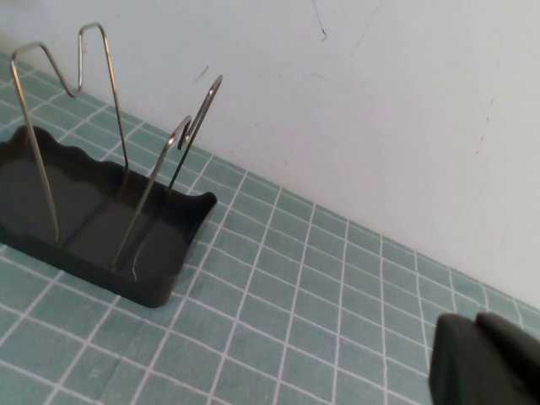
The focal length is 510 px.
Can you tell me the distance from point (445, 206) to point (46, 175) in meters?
0.45

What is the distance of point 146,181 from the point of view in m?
0.52

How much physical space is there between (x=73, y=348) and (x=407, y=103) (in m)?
0.42

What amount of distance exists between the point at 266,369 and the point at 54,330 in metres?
0.16

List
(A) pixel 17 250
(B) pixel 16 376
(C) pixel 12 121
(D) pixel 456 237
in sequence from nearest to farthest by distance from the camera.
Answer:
(B) pixel 16 376, (A) pixel 17 250, (C) pixel 12 121, (D) pixel 456 237

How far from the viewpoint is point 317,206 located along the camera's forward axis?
64.8cm

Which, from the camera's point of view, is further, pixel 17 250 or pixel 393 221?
pixel 393 221

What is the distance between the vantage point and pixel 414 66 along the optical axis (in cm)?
55.6

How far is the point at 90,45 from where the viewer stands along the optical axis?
62.2 cm

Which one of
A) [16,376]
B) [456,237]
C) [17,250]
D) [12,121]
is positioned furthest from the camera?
[456,237]

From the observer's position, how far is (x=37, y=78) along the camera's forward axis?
0.62m

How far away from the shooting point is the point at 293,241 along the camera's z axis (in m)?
0.56

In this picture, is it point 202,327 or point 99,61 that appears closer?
point 202,327

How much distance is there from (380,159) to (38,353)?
16.70 inches

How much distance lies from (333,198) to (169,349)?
330 millimetres

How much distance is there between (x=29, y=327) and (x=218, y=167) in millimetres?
318

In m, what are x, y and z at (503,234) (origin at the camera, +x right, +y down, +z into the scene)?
(0.287, 0.026, 0.631)

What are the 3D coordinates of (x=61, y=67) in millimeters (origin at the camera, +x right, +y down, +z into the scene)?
(-258, -182, 642)

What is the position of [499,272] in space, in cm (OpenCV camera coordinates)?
(29.3, 7.5, 65.7)

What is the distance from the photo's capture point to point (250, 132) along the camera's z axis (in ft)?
2.07

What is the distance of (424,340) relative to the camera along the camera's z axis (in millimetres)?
524

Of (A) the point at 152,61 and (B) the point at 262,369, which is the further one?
(A) the point at 152,61

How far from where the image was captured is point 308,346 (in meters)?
0.45
